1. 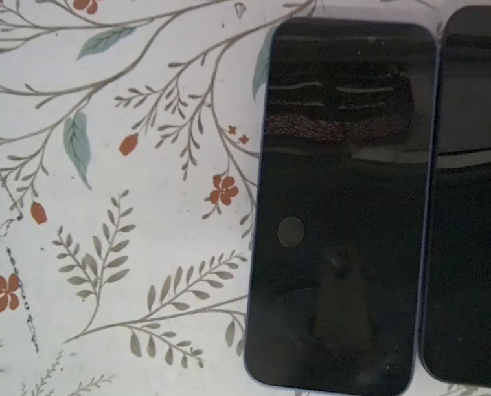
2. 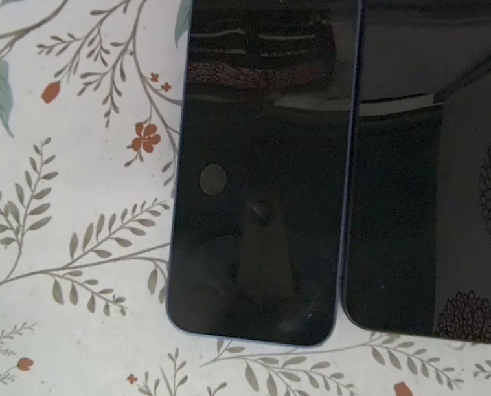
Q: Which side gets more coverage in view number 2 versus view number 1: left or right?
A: right
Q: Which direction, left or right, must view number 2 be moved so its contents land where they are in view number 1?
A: right
